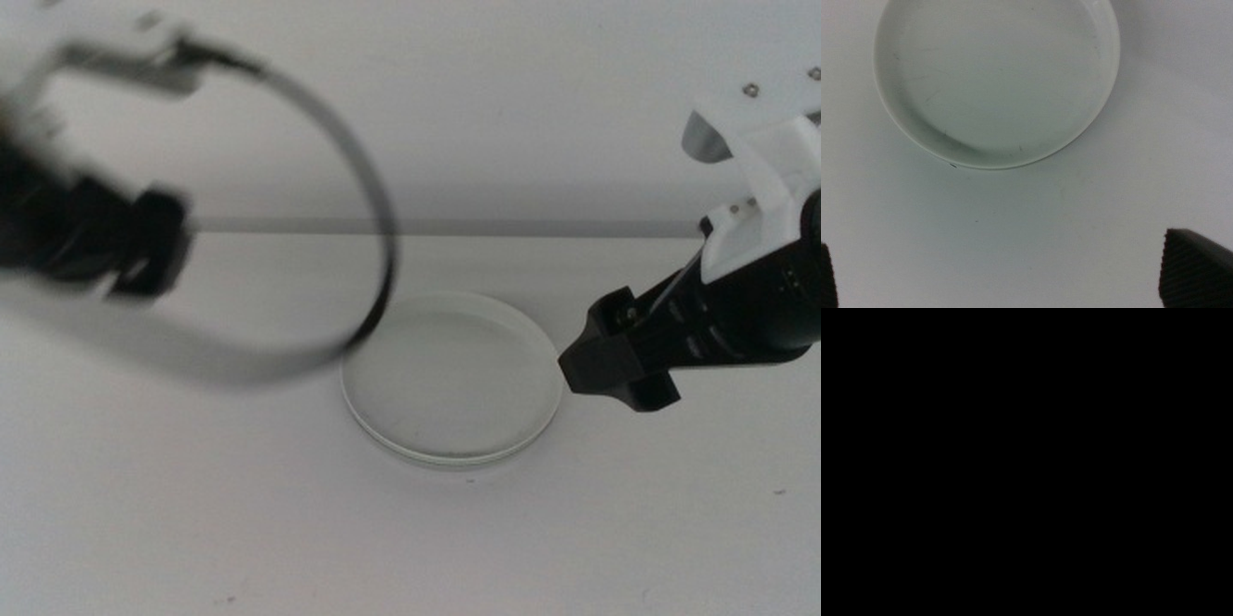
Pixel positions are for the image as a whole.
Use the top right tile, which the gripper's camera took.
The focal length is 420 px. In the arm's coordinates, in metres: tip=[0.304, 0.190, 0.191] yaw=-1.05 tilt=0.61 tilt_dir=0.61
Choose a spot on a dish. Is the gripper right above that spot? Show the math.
Dish: at (997, 77)
Spot straight below the gripper: (1007, 280)
Offset right in the picture ≈ -0.006 m
Offset up in the picture ≈ 0.153 m
Picture right, in the arm's axes = (cos(yaw), sin(yaw)) = (cos(-1.05), sin(-1.05)) = (0.498, -0.867)
Picture up, in the arm's axes = (-sin(yaw), cos(yaw)) = (0.867, 0.498)
Move = offset right × picture right + offset up × picture up = -0.006 × (0.498, -0.867) + 0.153 × (0.867, 0.498) = (0.130, 0.081) m
Goal = tip + move = (0.304, 0.190) + (0.130, 0.081) = (0.434, 0.271) m
Distance to move = √(0.130² + 0.081²) = 0.153 m
Lined up (within 0.02 m)? 0.153 ≥ 0.02, so no
